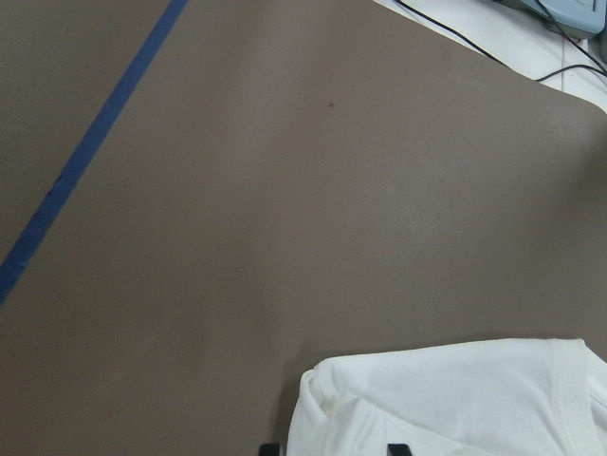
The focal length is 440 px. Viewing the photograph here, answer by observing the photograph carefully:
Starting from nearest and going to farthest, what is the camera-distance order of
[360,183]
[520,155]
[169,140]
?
[169,140]
[360,183]
[520,155]

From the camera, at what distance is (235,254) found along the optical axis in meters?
0.244

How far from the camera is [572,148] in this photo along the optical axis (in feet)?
1.174

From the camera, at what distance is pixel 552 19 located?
22.48 inches

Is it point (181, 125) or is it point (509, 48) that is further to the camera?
point (509, 48)

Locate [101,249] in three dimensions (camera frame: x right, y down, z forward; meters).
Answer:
(-0.103, 0.010, 0.225)

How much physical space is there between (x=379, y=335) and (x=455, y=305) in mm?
57

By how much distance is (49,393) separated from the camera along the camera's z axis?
0.196 meters

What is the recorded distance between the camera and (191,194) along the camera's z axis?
0.250 metres

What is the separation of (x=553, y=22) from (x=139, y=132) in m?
0.570

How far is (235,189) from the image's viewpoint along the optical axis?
0.848ft

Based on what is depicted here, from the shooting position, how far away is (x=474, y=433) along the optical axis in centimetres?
24.6

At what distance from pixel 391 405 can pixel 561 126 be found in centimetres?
27.5

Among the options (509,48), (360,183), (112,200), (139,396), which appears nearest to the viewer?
(139,396)

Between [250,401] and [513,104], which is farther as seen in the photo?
[513,104]

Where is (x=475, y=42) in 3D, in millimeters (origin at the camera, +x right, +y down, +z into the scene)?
(211, -231, 541)

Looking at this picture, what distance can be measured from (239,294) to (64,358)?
0.283 feet

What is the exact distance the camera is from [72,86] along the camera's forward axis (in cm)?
25.3

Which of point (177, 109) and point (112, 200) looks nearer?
point (112, 200)

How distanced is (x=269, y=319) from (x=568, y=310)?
0.674 ft

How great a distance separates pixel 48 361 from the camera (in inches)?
7.88

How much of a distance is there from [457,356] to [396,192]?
10.8 cm

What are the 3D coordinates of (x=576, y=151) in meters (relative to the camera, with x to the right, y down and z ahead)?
(0.221, -0.064, 0.358)
